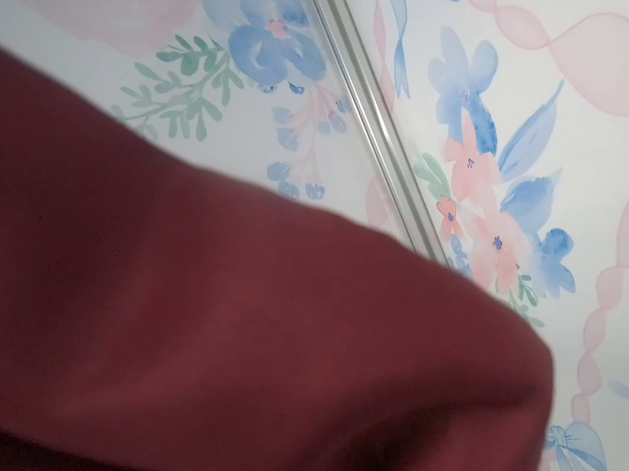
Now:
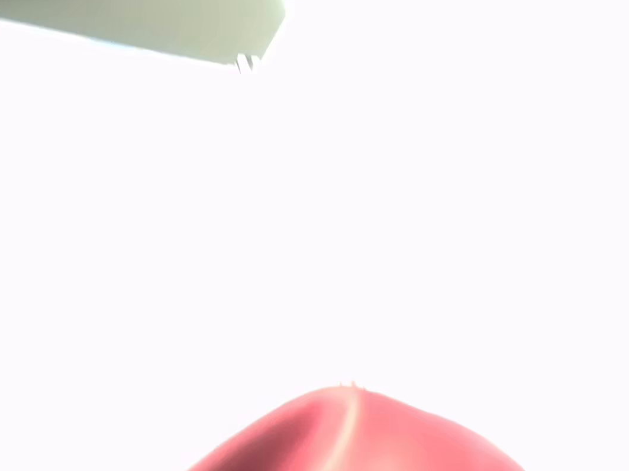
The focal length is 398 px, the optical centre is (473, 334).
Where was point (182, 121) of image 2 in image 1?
out of view
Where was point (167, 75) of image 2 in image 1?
out of view
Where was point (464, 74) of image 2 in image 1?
out of view
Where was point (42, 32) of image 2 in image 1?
out of view
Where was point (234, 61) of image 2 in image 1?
out of view
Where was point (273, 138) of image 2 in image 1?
out of view
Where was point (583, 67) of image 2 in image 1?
out of view
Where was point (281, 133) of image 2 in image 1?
out of view
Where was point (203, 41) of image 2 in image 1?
out of view
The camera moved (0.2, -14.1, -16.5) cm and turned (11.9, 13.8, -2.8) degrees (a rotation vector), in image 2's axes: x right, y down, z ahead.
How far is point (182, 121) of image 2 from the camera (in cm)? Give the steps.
In image 1: out of view, so can't triangulate
Depth by eye ≈ 56.8 cm
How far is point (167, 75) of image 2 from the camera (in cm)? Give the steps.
In image 1: out of view, so can't triangulate
Depth by eye ≈ 56.2 cm
